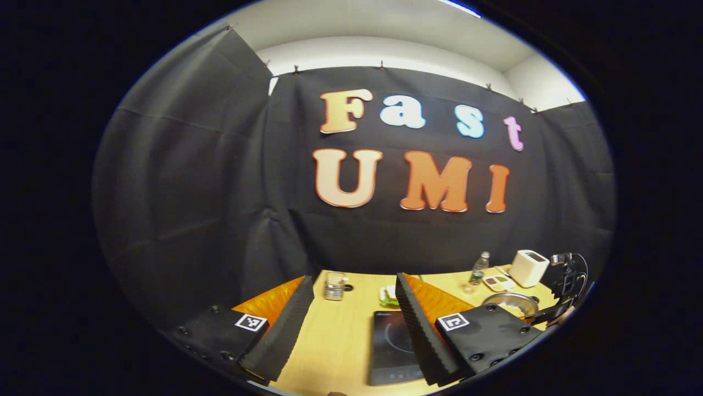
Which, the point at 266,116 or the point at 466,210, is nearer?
the point at 466,210

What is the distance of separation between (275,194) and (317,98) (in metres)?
0.704

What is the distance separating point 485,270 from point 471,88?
1.226 m

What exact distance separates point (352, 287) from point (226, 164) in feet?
2.684

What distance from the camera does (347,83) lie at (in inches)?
33.77

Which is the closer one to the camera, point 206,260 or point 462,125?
point 206,260

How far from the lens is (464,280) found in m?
0.658

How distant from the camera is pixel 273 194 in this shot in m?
0.944

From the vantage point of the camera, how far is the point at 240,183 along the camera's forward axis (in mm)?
746

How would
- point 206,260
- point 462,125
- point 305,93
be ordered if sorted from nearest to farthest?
point 206,260
point 462,125
point 305,93

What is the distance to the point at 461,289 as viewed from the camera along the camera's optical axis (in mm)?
588

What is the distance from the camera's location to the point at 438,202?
2.493ft

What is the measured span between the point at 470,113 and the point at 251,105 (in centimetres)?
125.8

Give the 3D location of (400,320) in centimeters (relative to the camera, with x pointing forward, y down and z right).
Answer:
(37.8, 39.5, 14.4)

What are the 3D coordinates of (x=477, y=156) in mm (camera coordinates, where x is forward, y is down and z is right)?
(730, -261, 675)

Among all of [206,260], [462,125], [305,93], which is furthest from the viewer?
[305,93]

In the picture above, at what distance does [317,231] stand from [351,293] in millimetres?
417

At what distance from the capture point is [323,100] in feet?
2.876

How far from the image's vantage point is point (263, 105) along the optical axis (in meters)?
0.869

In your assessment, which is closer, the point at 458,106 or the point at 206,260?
the point at 206,260

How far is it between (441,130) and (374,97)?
1.374 feet

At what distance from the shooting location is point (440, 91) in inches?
29.70

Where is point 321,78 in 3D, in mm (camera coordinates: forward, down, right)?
(884, -904, -193)
